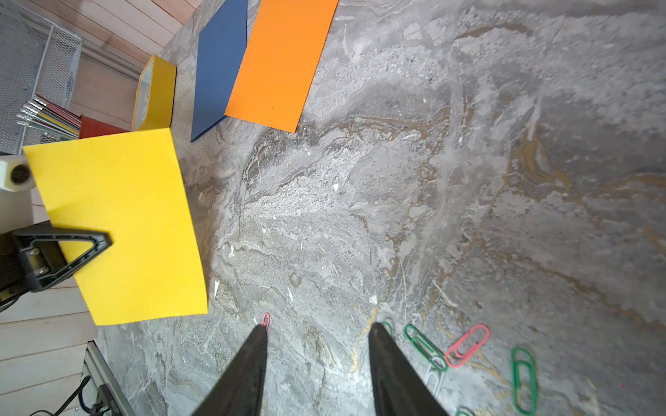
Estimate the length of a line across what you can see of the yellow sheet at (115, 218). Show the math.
Real span ≈ 21.0 cm
Endpoints: (97, 137), (139, 320)
Span in pixels = √((139 - 97)² + (320 - 137)²) = 188 px
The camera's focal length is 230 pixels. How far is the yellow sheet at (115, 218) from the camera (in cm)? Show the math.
Depth = focal length · real span / span in pixels = 230 · 21.0 / 188 = 25.7 cm
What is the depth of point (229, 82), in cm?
34.2
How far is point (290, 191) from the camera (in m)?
0.232
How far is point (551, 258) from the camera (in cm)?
11.3
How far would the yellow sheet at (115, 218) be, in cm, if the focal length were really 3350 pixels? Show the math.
Depth = focal length · real span / span in pixels = 3350 · 21.0 / 188 = 374.2 cm
